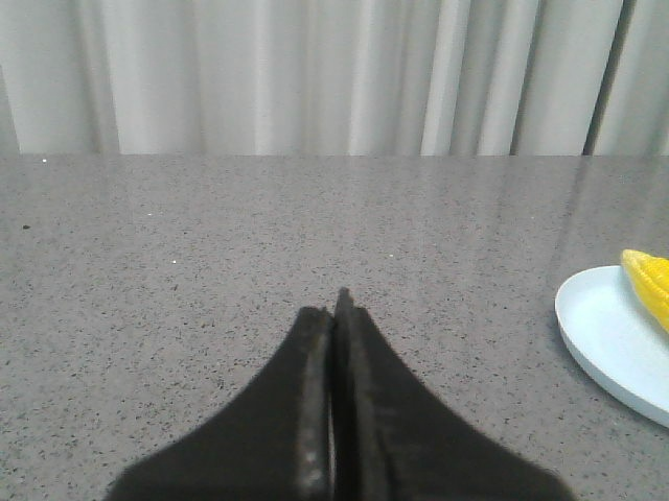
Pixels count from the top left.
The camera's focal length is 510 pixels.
Query: Find a plate. Give the pixel, then the depth in centimetres.
Result: (609, 340), 38.3 centimetres
Query: Checking: how far is pixel (333, 363) from pixel (641, 111)? In centimetres, please. Digits only.
Result: 81.6
Query: I need to know which of pixel (351, 103) and pixel (56, 421) is farther from the camera.
Result: pixel (351, 103)
